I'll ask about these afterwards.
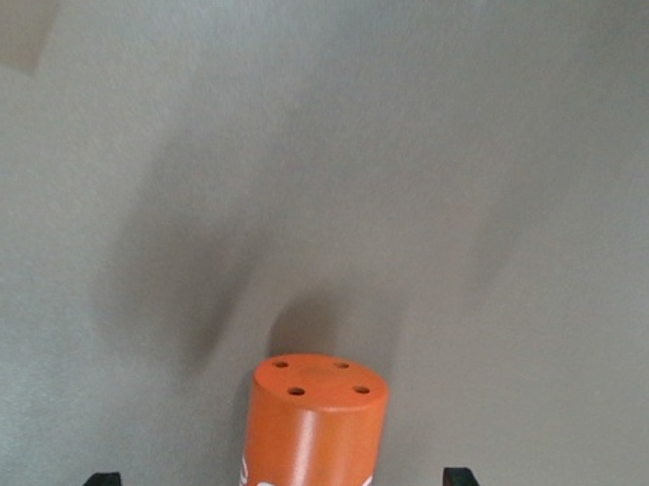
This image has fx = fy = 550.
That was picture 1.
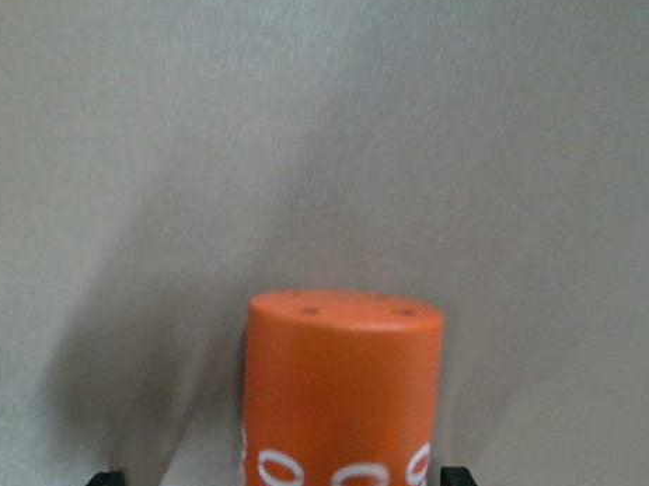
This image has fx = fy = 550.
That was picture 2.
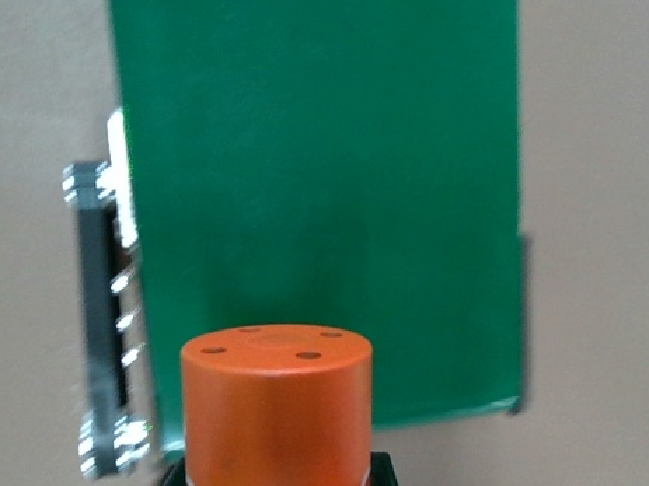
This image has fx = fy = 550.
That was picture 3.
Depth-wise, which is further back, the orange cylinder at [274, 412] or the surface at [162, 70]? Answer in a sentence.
My answer is the surface at [162, 70].
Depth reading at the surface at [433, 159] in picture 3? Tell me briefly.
Close to 8.2 in.
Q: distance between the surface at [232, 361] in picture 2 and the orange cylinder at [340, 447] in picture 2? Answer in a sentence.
They're about 1.9 in apart.
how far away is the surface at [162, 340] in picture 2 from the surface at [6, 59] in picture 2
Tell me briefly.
Roughly 3.1 in in a straight line.
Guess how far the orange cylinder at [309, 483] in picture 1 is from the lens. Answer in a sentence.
It's 6.3 in away.
